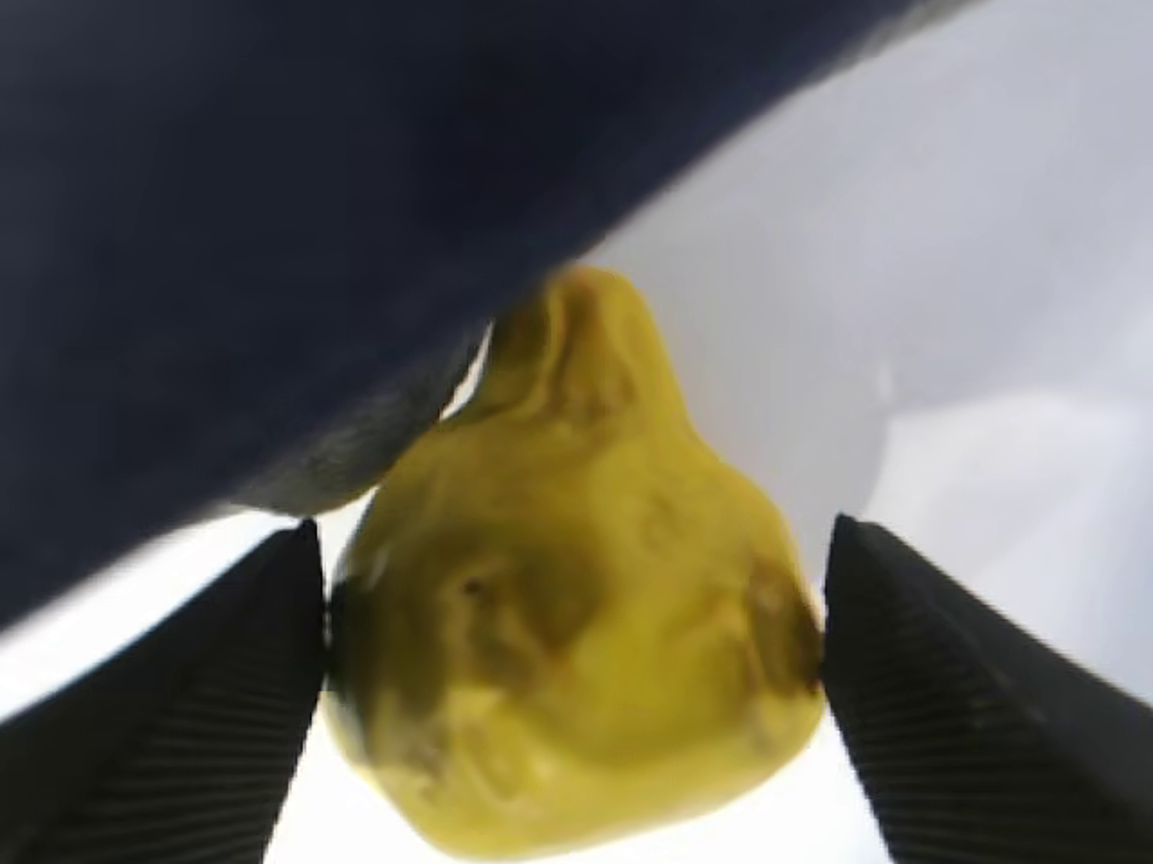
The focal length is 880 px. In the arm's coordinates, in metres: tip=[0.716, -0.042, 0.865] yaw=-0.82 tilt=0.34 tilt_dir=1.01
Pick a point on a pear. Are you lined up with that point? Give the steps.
Pear: at (577, 684)
Where the gripper would land: (572, 584)
Error right in the picture ≈ 0.002 m
Error up in the picture ≈ -0.007 m
Picture right, in the arm's axes = (cos(yaw), sin(yaw)) = (cos(-0.82), sin(-0.82)) = (0.682, -0.731)
Picture up, in the arm's axes = (-sin(yaw), cos(yaw)) = (0.731, 0.682)
Move = error right * picture right + error up * picture up = 0.002 * (0.682, -0.731) + (-0.007) * (0.731, 0.682) = (-0.004, -0.006) m
Target = tip + move = (0.716, -0.042) + (-0.004, -0.006) = (0.712, -0.048) m
Length of the move = sqrt((-0.004)^2 + (-0.006)^2) = 0.007 m
Lined up (within 0.02 m)? 0.007 < 0.02, so yes
